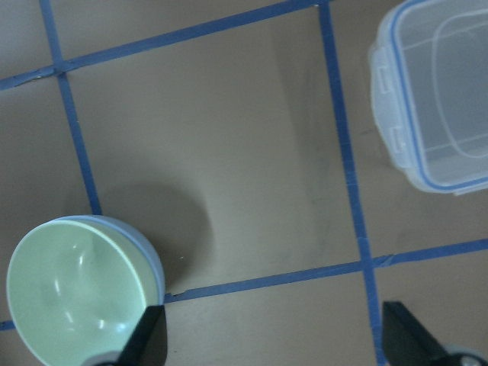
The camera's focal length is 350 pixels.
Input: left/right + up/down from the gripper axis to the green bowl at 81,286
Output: 174 millimetres to the left, 65 millimetres down
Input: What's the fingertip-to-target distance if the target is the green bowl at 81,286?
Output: ~261 millimetres
